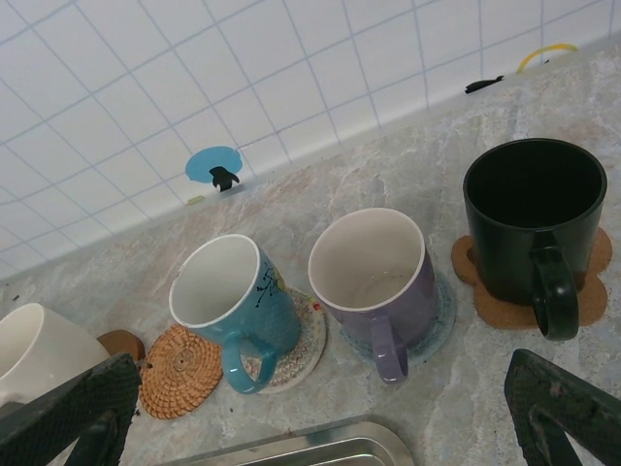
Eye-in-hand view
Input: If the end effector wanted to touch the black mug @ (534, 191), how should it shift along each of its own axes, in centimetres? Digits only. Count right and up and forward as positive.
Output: (+16.3, -2.4, +20.4)
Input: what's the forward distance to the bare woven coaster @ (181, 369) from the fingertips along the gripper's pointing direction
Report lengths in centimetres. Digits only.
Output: 21.3
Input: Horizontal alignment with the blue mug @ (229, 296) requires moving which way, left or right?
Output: left
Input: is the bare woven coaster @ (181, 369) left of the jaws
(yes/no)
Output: yes
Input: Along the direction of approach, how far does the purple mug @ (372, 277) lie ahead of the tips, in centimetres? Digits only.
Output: 22.1
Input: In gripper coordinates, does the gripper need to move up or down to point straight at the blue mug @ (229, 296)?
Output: down
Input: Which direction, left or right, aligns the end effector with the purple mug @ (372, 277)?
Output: right
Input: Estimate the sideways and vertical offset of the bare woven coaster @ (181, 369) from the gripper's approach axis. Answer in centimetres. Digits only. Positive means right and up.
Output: (-13.9, -21.9)
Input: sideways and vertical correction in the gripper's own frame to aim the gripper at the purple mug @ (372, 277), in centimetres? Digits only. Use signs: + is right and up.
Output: (+4.7, -11.2)
